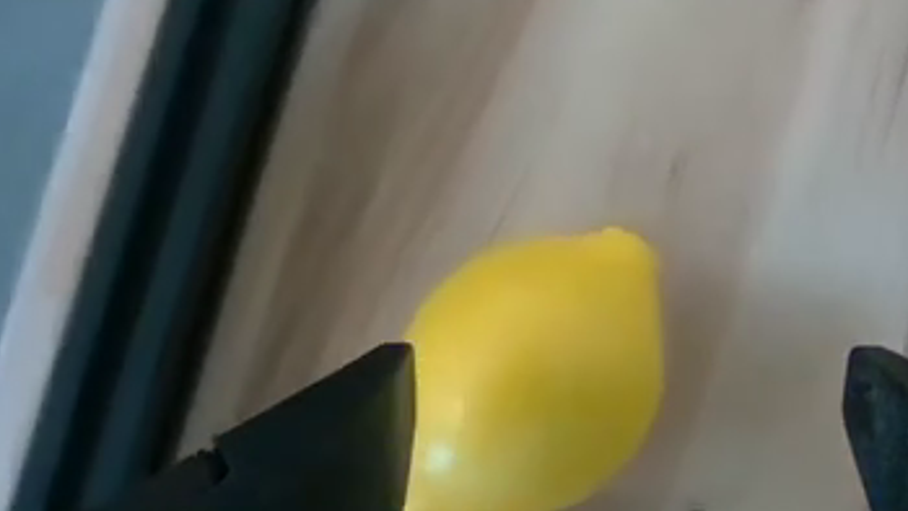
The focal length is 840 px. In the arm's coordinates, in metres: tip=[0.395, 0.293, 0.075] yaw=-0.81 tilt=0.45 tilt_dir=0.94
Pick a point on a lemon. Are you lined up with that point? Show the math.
Lemon: at (535, 333)
Spot straight below the gripper: (635, 366)
Error right in the image ≈ -0.016 m
Error up in the image ≈ 0.005 m
Image right, in the arm's axes = (cos(yaw), sin(yaw)) = (cos(-0.81), sin(-0.81)) = (0.689, -0.724)
Image up, in the arm's axes = (-sin(yaw), cos(yaw)) = (0.724, 0.689)
Move = error right * image right + error up * image up = -0.016 * (0.689, -0.724) + 0.005 * (0.724, 0.689) = (-0.007, 0.015) m
Goal = tip + move = (0.395, 0.293) + (-0.007, 0.015) = (0.388, 0.308) m
Length of the move = sqrt((-0.007)^2 + 0.015^2) = 0.017 m
Lined up (within 0.02 m)? 0.017 < 0.02, so yes
